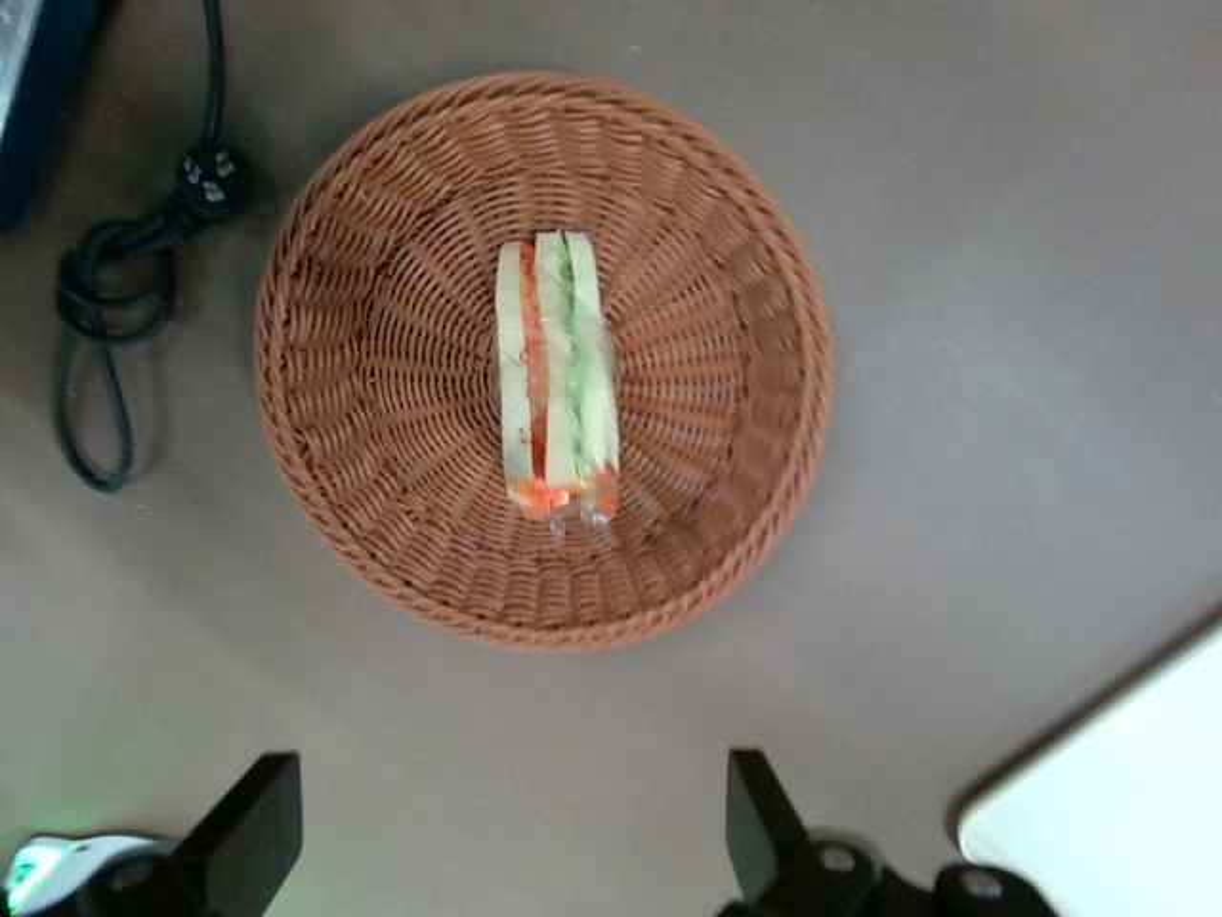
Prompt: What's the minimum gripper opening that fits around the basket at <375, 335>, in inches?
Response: 11.3 in

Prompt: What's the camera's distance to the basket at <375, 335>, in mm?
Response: 407 mm

